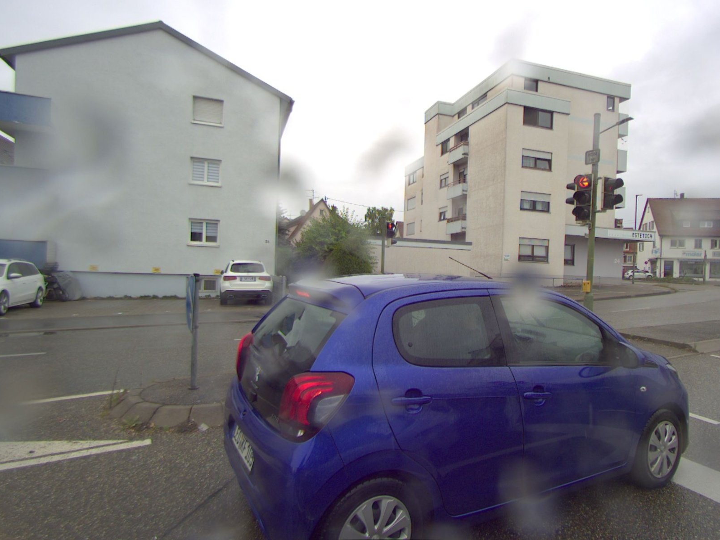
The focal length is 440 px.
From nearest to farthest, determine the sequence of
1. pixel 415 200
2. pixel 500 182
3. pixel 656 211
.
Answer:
pixel 500 182, pixel 415 200, pixel 656 211

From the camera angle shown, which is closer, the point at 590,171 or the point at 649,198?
the point at 590,171

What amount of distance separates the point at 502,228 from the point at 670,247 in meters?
52.3

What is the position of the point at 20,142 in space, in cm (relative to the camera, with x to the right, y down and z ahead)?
(-1339, -483, 1856)

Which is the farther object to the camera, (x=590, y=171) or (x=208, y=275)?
(x=208, y=275)

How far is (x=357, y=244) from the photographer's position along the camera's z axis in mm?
17154

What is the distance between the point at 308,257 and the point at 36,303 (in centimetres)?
902

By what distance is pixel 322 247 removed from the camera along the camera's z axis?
59.0 ft

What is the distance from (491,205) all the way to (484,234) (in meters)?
2.00

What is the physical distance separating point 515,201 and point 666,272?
46615 mm

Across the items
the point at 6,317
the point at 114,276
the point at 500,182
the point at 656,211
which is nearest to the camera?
the point at 6,317

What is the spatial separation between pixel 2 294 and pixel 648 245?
7550cm

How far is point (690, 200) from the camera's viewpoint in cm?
6738

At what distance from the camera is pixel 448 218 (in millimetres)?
35293

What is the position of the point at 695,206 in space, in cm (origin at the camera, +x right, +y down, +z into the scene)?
(5283, -959, 6635)

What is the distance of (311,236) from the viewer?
61.1ft

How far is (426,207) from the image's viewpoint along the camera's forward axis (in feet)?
133

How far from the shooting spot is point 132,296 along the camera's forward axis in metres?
19.7

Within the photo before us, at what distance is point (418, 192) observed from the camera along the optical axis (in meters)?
47.6

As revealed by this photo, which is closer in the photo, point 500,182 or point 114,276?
point 114,276

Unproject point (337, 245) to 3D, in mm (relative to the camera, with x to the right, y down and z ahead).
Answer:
(-820, -918, 17040)

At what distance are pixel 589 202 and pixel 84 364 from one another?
1966cm

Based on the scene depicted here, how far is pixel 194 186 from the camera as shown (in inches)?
800
